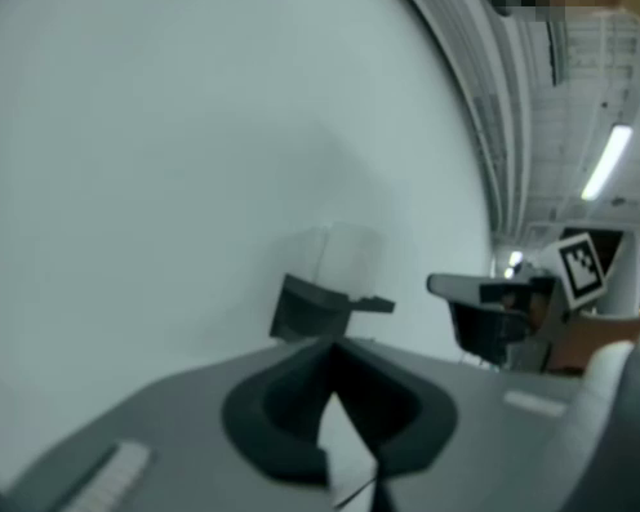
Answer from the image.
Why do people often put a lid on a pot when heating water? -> A lid keeps heat in, so the water boils sooner.
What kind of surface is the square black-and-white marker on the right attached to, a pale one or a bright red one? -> The square marker is on a pale surface.
Which is further off, point x=189, y=128 or point x=275, y=240? -> point x=275, y=240
Is it point x=347, y=321 or point x=465, y=263 that's farther from the camera? -> point x=465, y=263
Note to self: check how much farther point x=479, y=256 is from the camera than point x=356, y=92. Give it in centimetres. A rough figure will do. Just the number. -> 143
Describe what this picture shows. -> A blurry wide-angle view from a gripper shows its dark parts at the bottom, a large plain pale surface on the left, and a room with ceiling lights and equipment on the right.
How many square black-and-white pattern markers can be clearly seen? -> There is one clearly visible marker.
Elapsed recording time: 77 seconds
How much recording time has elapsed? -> 77 seconds
is the spot at x=350, y=250 further away than 40 centimetres from cam -> nope
